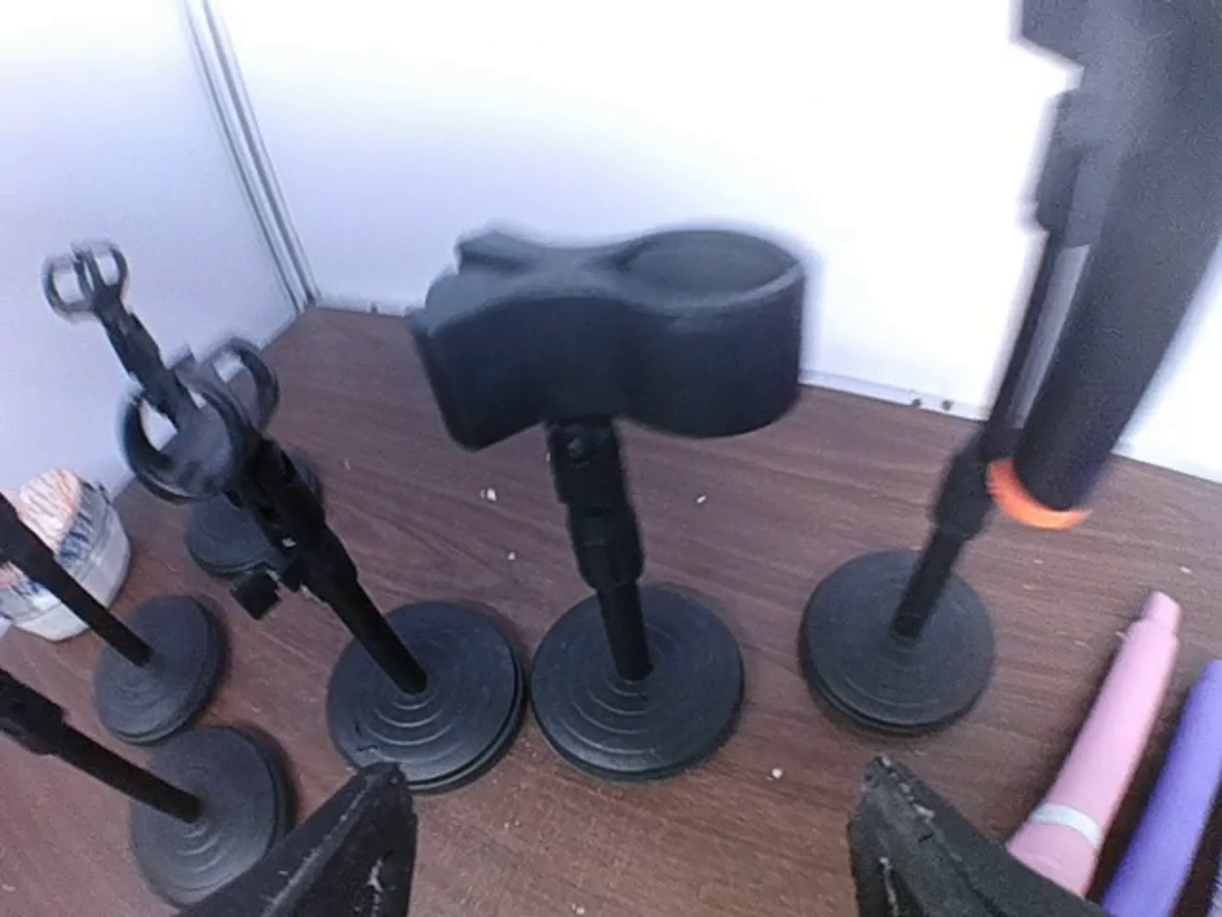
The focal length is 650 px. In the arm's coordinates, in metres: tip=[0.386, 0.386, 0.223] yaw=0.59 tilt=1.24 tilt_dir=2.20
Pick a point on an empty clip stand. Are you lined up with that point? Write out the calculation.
Empty clip stand: pixel (608, 381)
Where the gripper would land if lowered straight down: below the image
Offset right in the image ~ -0.003 m
Offset up in the image ~ 0.097 m
Image right, in the arm's axes = (cos(yaw), sin(yaw)) = (cos(0.59), sin(0.59)) = (0.831, 0.556)
Image up, in the arm's axes = (-sin(yaw), cos(yaw)) = (-0.556, 0.831)
Move = offset right * image right + offset up * image up = -0.003 * (0.831, 0.556) + 0.097 * (-0.556, 0.831) = (-0.056, 0.079) m
Target = tip + move = (0.386, 0.386) + (-0.056, 0.079) = (0.330, 0.465) m
Length of the move = sqrt((-0.056)**2 + 0.079**2) = 0.097 m
Lined up (within 0.02 m)? 0.097 >= 0.02, so no
